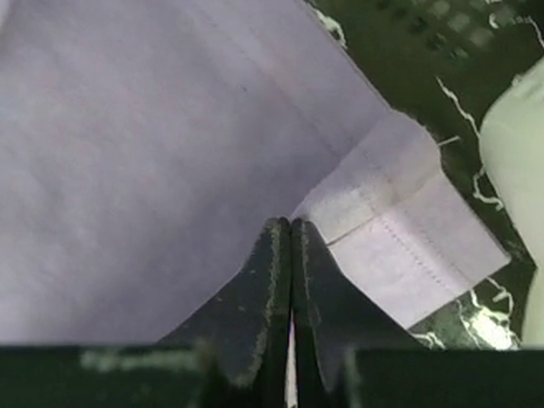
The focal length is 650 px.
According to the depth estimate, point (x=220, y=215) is 7.6 in from the camera.
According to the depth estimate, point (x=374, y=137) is 7.2 in from the camera.
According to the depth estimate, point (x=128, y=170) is 7.2 in from the camera.
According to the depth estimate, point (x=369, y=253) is 7.4 in from the camera.
